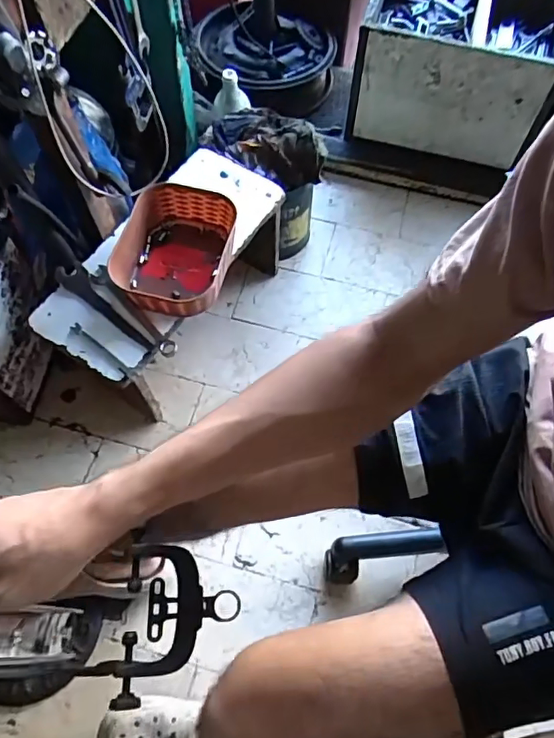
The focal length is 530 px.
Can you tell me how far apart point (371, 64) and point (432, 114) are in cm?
17.1

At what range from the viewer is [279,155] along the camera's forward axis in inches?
38.48

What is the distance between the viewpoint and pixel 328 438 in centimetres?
39.2

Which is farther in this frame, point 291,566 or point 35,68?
point 291,566

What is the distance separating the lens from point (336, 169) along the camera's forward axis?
1.26 meters

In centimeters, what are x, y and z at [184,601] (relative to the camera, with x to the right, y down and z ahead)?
(-10.3, 25.8, 60.2)

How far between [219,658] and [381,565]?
0.959 ft

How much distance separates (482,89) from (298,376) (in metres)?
0.97

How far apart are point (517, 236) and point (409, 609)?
0.33 meters

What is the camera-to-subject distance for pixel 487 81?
1034 mm

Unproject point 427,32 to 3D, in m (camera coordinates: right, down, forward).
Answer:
(0.309, -0.691, 1.065)

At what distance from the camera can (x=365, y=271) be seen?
1160 mm

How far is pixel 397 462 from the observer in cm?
50.9

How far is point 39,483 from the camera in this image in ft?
3.18

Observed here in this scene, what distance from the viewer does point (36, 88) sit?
612 millimetres

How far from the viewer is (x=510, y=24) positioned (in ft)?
3.53

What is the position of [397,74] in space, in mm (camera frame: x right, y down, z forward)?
(254, -621, 1097)

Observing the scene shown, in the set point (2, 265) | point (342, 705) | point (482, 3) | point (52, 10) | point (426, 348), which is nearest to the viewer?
point (426, 348)

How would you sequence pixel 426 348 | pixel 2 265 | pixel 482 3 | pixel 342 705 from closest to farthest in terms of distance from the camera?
pixel 426 348
pixel 342 705
pixel 2 265
pixel 482 3

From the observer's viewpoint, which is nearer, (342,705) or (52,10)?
(342,705)

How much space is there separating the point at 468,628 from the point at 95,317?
0.66 metres

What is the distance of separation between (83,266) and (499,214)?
718mm
